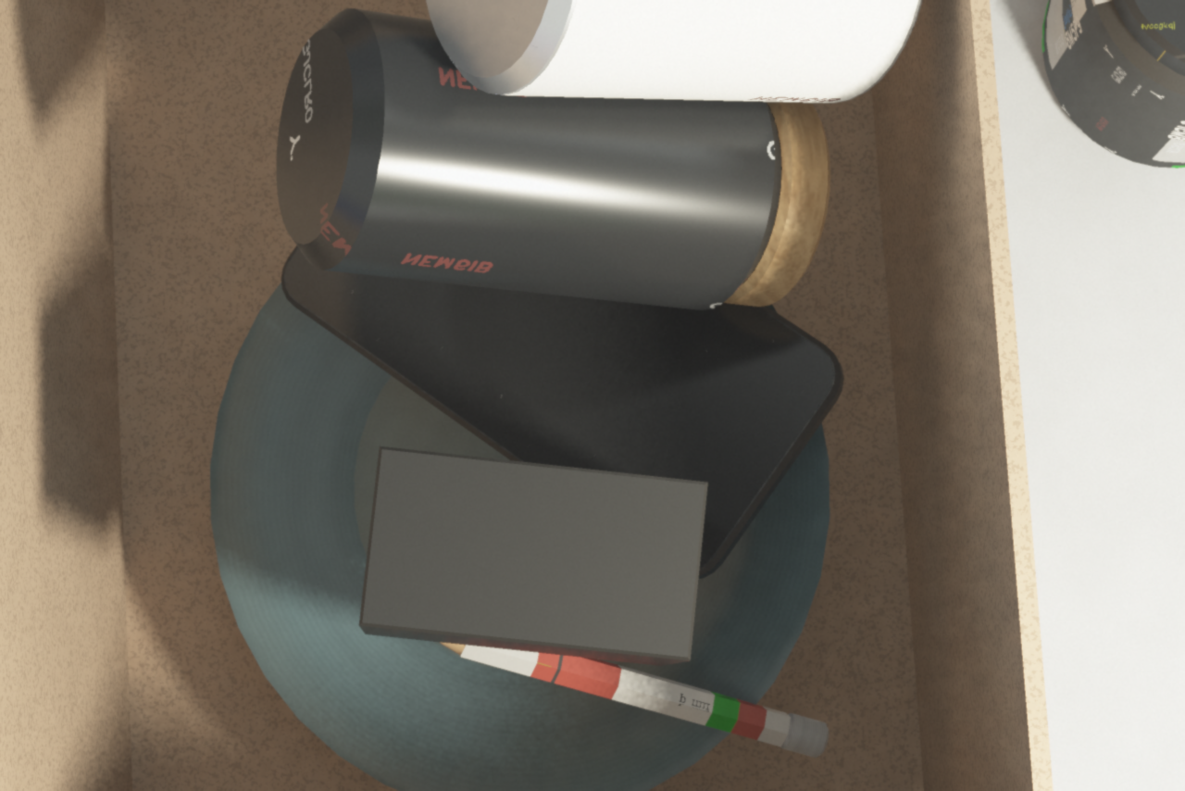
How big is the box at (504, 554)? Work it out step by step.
Real size ≈ 8.2 cm
Opposite edges: (369, 539), (698, 576)
Size in pixels = sqrt((698 - 369)^2 + (576 - 539)^2) = 331 px
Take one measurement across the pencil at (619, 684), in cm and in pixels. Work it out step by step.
Real size ≈ 10.3 cm
Opposite edges: (488, 647), (826, 742)
Size in pixels = sqrt((826 - 488)^2 + (742 - 647)^2) = 351 px
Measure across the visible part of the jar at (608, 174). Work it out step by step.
Real size ≈ 14.7 cm
Opposite edges: (279, 131), (828, 204)
Size in pixels = sqrt((828 - 279)^2 + (204 - 131)^2) = 554 px
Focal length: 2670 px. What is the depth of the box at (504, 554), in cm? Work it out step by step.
Depth = focal length * real size / size in pixels = 2670 * 8.2 / 331 = 66.1 cm
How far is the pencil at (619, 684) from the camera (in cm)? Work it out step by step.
Depth = focal length * real size / size in pixels = 2670 * 10.3 / 351 = 78.4 cm
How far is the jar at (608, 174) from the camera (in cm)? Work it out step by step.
Depth = focal length * real size / size in pixels = 2670 * 14.7 / 554 = 70.8 cm
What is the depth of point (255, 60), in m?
0.88
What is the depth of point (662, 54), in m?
0.64
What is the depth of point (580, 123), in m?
0.68
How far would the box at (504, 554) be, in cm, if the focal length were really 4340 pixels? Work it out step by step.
Depth = focal length * real size / size in pixels = 4340 * 8.2 / 331 = 107.5 cm
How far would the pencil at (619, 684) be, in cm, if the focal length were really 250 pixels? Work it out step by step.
Depth = focal length * real size / size in pixels = 250 * 10.3 / 351 = 7.3 cm
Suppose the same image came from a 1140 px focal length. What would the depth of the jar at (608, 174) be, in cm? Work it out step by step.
Depth = focal length * real size / size in pixels = 1140 * 14.7 / 554 = 30.2 cm
